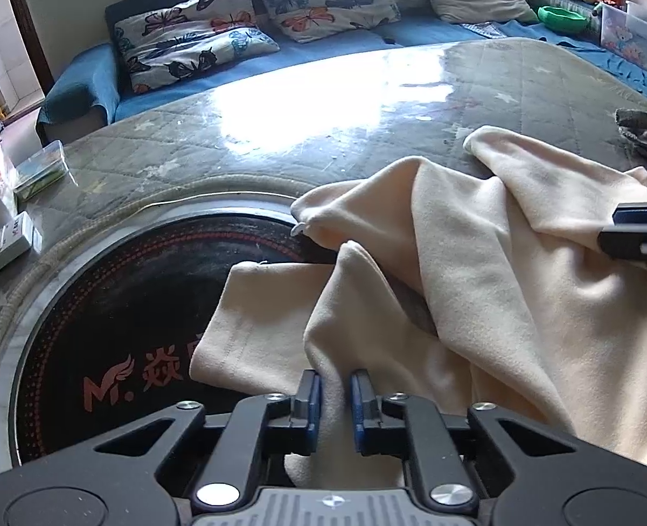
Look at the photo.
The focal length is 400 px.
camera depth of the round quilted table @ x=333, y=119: 342 mm
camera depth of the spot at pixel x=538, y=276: 182 mm
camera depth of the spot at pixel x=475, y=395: 147 mm
